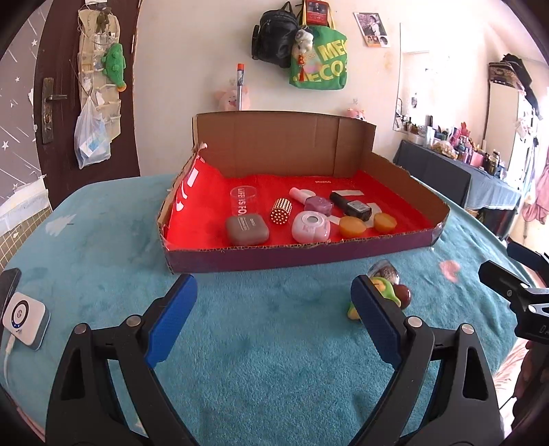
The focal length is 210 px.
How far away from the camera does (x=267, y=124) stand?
373 millimetres

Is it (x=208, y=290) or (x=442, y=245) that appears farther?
(x=442, y=245)

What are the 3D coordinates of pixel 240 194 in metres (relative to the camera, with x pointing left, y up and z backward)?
(0.055, 0.041, -0.356)

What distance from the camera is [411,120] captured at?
1185 mm

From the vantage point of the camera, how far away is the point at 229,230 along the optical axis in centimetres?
23.9

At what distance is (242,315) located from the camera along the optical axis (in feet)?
0.550

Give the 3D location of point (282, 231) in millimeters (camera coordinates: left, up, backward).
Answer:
(-13, -15, -270)

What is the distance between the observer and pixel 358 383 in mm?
111

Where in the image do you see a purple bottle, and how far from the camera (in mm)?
[317,202], 301 mm

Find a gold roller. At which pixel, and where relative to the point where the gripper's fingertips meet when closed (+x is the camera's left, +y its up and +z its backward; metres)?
(281, 211), offset (-0.012, 0.044, -0.140)

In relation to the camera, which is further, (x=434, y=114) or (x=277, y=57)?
(x=434, y=114)

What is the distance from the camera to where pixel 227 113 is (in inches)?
13.78

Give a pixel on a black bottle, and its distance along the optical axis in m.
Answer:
(352,205), 0.301 m

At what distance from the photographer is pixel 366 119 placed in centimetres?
118.8

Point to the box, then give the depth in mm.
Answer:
[302, 256], 203 mm

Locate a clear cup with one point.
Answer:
(244, 201)

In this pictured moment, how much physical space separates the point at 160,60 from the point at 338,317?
1.457 m

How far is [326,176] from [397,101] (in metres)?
1.232

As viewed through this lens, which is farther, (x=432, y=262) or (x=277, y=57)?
(x=277, y=57)

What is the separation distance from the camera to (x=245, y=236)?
233mm

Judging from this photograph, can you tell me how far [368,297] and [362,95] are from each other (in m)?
1.405

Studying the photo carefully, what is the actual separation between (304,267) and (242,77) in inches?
42.12

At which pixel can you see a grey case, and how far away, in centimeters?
[247,231], 23.8 centimeters
